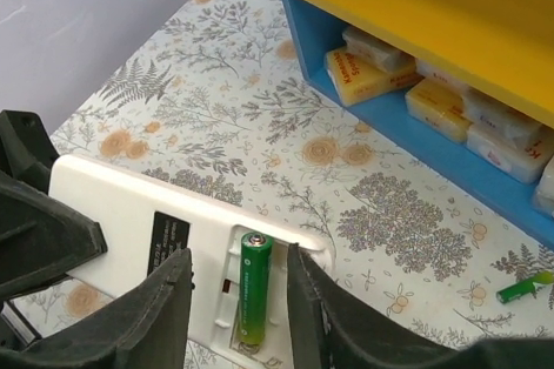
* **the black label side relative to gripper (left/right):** Left.
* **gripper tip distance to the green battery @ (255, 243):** 0.8 cm.
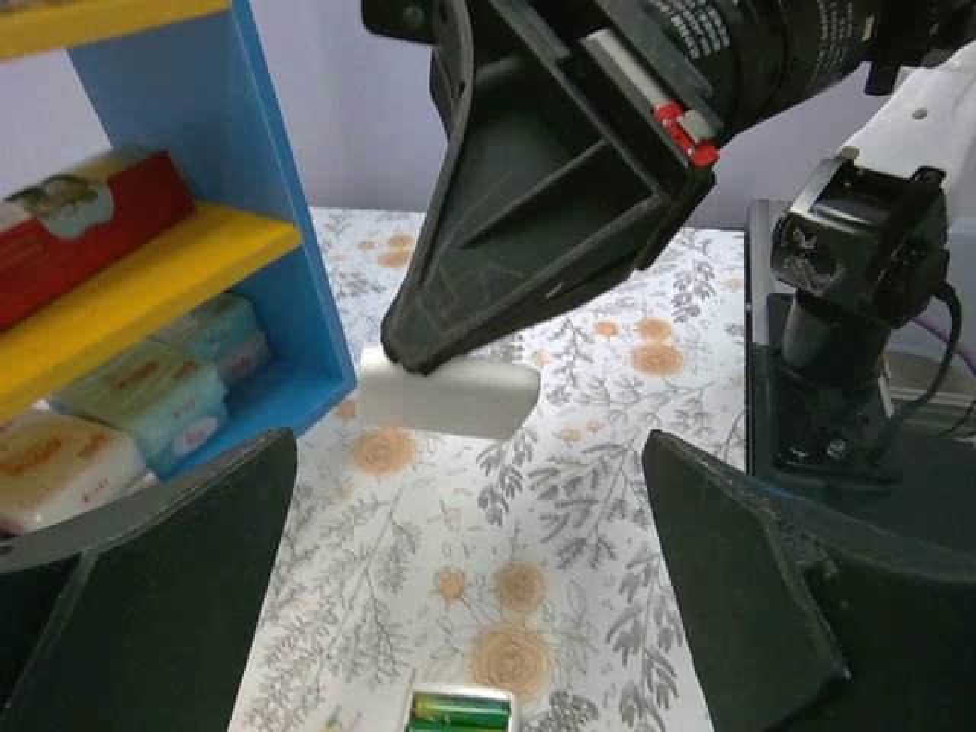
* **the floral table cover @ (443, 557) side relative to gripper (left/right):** Left.
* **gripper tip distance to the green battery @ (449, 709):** 17.7 cm.
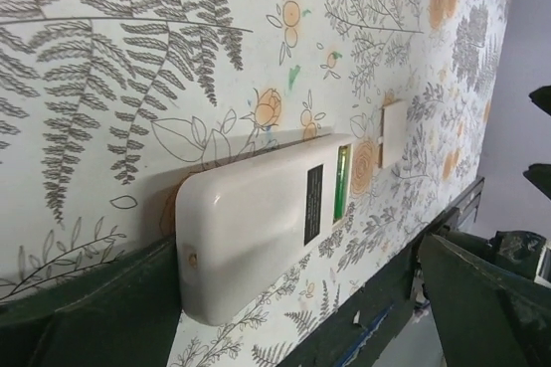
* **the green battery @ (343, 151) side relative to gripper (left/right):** Right.
